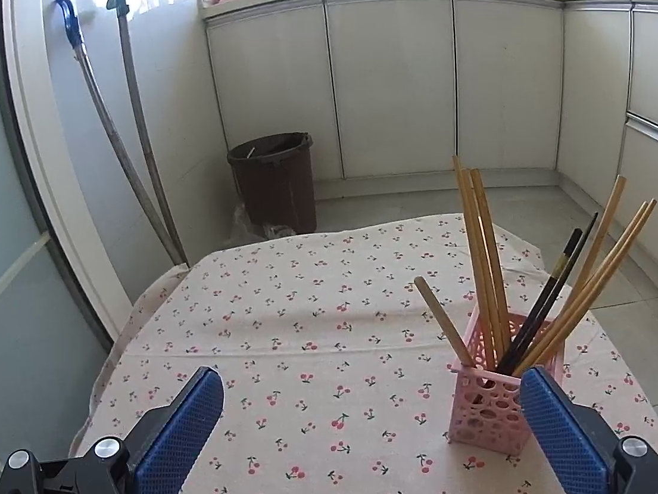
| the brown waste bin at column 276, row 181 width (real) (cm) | 22.3 |
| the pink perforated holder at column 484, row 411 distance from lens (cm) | 25.5 |
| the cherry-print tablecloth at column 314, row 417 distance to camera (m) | 0.326 |
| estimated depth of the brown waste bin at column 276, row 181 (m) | 0.969 |
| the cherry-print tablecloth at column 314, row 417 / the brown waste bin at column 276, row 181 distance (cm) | 77.7 |
